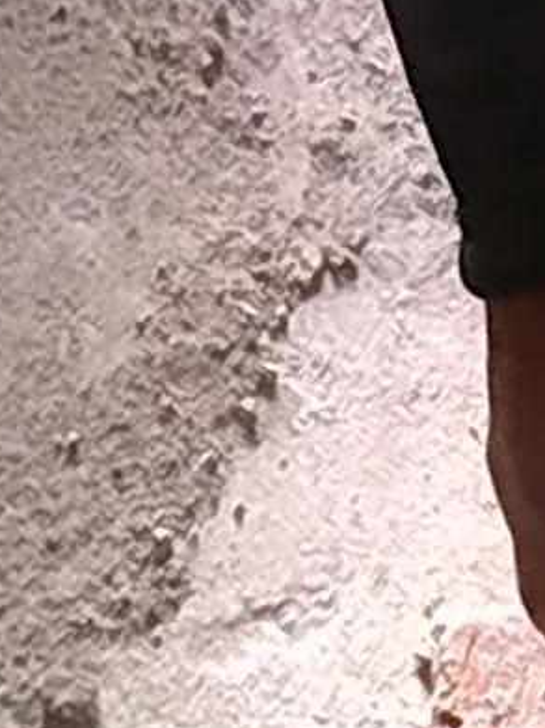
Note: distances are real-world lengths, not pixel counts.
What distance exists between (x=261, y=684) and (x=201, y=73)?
8.35 inches

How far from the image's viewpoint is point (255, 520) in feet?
1.306

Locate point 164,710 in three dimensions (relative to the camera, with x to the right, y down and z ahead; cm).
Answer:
(-3.1, 9.9, 37.6)

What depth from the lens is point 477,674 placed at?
1.085ft

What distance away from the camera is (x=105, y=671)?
1.246 ft

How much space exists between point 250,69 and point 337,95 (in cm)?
3.3

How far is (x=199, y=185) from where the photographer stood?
0.440 metres

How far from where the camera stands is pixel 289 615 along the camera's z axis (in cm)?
38.8

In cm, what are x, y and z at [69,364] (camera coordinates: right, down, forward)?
(-6.6, 0.0, 41.4)

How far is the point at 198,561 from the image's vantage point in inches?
15.46

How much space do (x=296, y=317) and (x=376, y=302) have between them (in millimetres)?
27

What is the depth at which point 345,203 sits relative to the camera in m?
0.437

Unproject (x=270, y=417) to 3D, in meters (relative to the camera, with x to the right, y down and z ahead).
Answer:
(-0.001, 0.017, 0.410)

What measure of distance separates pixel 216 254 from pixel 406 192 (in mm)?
68

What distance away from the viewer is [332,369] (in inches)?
16.35

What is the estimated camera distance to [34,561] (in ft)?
1.285
